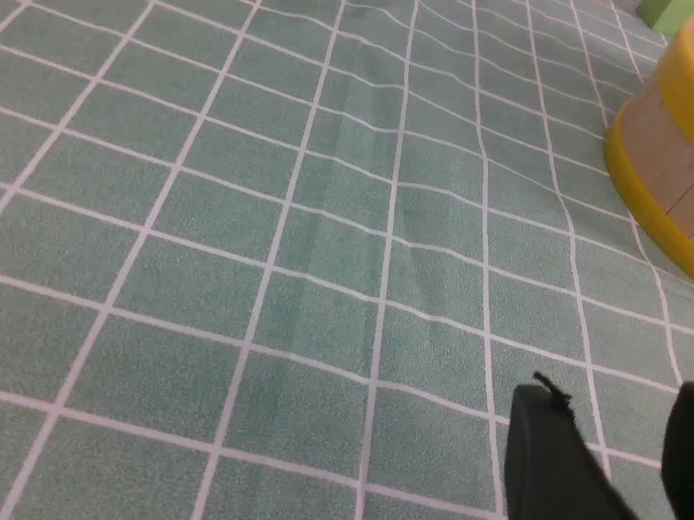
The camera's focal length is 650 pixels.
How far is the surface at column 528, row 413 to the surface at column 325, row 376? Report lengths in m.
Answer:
0.137 m
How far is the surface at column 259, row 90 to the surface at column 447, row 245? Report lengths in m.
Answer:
0.126 m
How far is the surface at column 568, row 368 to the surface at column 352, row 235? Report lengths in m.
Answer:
0.108 m
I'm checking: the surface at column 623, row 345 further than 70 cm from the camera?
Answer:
no
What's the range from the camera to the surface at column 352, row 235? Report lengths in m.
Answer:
0.287 m
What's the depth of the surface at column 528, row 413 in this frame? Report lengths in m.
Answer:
0.102 m
